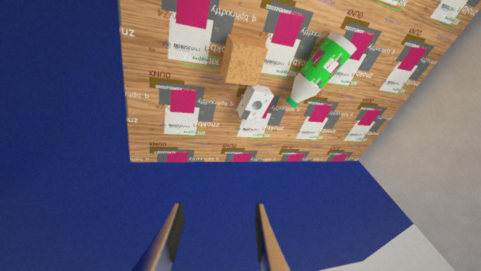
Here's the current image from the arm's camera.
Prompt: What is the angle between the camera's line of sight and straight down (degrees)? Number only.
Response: 43

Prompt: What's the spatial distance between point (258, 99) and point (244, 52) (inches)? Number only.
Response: 4.6

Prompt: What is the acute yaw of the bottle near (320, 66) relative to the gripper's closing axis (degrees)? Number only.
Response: 56

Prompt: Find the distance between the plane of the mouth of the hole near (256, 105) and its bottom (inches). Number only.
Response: 0.6

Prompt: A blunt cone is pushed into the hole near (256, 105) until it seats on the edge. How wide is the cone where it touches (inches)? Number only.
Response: 1.0

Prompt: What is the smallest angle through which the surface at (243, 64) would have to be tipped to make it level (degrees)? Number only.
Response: 0

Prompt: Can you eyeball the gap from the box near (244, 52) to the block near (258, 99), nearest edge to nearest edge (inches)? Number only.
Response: 0.6

